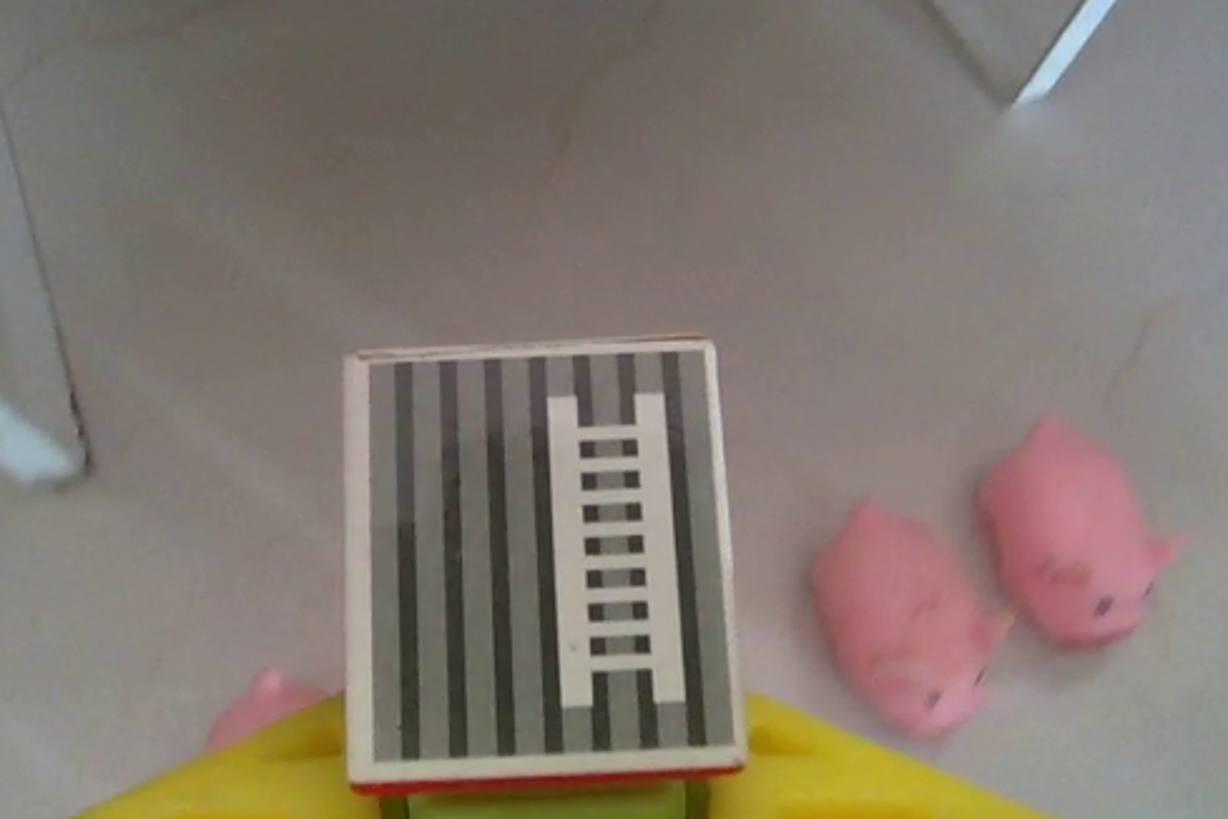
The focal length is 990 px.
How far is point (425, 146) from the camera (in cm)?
28.0
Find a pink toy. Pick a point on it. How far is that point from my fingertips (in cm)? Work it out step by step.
Where the fingertips would meet: at (550, 750), depth ≈ 9.4 cm
Pink toy: at (915, 641), depth ≈ 20.4 cm
Ahead = object depth − fingertip depth = 20.4 − 9.4 = 11.0 cm
Right of the fingertips ≈ 7.7 cm
Down from the fingertips ≈ 1.9 cm
Distance = √(ahead² + right² + down²) = √(11.0² + 7.7² + 1.9²) = 13.6 cm
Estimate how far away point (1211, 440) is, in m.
0.248
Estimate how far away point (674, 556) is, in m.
0.068
